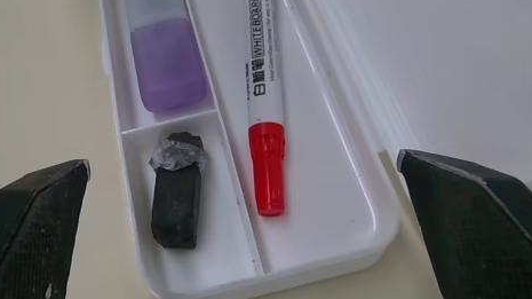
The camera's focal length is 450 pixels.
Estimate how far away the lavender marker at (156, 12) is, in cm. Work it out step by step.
Real span ≈ 2.6 cm
Endpoints: (127, 19), (184, 7)
Span in the image = √((184 - 127)² + (19 - 7)²) = 58 px
Depth = focal length × real span / span in the image = 450 × 2.6 / 58 = 20.2 cm
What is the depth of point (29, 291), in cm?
7.0
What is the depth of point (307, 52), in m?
0.189
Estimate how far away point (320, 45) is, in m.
0.184
